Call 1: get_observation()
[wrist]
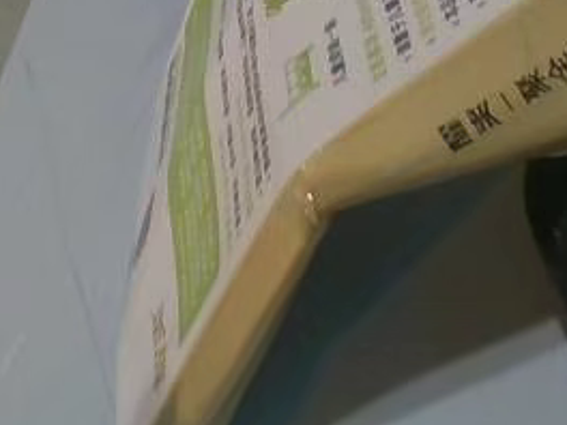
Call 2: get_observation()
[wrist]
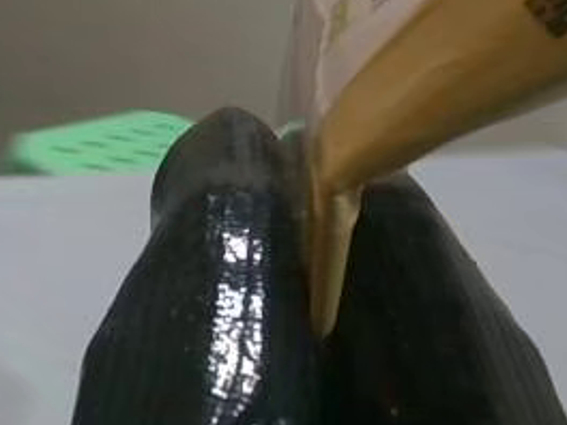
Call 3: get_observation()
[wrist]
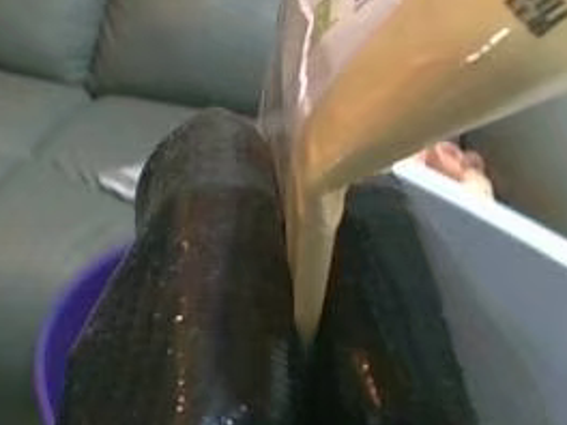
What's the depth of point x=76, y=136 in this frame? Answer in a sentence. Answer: Point x=76, y=136 lies at roughly 101.8 cm from the camera.
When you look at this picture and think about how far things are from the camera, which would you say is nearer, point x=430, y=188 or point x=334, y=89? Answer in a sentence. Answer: Between point x=430, y=188 and point x=334, y=89, the one that comes first in depth is point x=334, y=89.
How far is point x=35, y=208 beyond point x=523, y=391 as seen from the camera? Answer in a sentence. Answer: Relative to the camera, point x=35, y=208 is deeper than point x=523, y=391 by 79.1 cm.
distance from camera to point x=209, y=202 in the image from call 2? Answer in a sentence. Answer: In camera coordinates, point x=209, y=202 in the image from call 2 has a depth of 6.9 cm.
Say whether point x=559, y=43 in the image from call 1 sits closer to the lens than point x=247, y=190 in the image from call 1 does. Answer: yes
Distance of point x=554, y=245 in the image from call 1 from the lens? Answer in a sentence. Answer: The estimated depth of point x=554, y=245 in the image from call 1 from the camera is 9.6 cm.
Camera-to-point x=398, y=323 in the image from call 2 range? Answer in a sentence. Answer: The distance from the camera to point x=398, y=323 in the image from call 2 comes out to 6.6 cm.
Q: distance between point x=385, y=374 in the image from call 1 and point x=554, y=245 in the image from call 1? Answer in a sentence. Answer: A string stretched from point x=385, y=374 in the image from call 1 to point x=554, y=245 in the image from call 1 would measure 3.8 cm.
